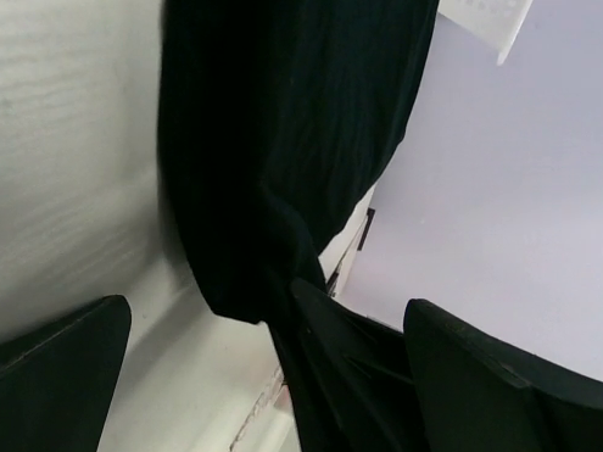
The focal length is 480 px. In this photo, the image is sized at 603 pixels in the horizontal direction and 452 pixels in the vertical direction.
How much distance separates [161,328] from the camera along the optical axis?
0.19 meters

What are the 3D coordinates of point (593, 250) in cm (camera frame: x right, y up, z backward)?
(50.0, -4.2, -82.4)

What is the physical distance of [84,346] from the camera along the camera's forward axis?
0.11 m

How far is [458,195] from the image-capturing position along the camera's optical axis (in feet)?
2.85

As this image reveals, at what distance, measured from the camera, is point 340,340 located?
0.18 metres

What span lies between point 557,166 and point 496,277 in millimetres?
230

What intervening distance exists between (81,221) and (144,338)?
7.4 centimetres

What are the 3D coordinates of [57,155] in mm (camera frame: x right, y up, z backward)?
(-52, 15, -101)

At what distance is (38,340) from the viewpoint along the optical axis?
3.93 inches

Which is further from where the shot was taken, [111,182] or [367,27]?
[367,27]

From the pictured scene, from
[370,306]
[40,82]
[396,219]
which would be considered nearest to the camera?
[40,82]

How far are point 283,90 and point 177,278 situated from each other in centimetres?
8.6

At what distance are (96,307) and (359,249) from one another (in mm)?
858

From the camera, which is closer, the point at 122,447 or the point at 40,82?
the point at 40,82

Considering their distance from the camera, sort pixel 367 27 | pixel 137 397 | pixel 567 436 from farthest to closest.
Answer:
pixel 367 27 > pixel 137 397 > pixel 567 436

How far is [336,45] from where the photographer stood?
0.643 feet

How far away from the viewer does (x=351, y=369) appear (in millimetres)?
175

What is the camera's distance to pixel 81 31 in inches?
3.74

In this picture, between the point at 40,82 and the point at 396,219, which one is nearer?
the point at 40,82

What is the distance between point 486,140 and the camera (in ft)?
2.67

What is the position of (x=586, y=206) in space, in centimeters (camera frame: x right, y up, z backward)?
(47.2, 3.2, -80.3)

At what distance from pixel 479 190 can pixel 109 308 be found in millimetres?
814

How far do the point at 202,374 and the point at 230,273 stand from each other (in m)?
0.12
